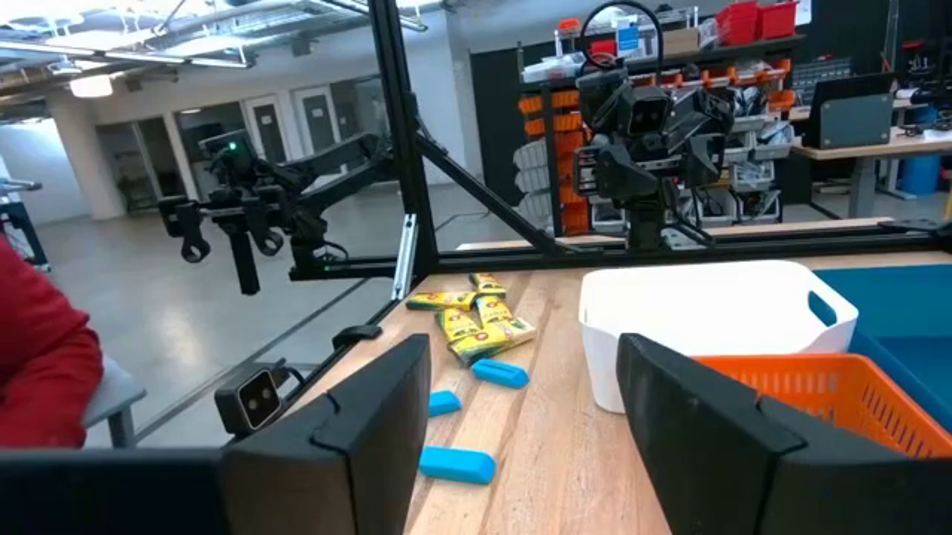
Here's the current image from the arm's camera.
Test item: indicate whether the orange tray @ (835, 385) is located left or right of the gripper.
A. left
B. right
B. right
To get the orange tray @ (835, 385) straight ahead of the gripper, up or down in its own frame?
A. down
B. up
A. down
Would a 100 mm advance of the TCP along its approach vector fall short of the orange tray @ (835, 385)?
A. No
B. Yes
B. Yes
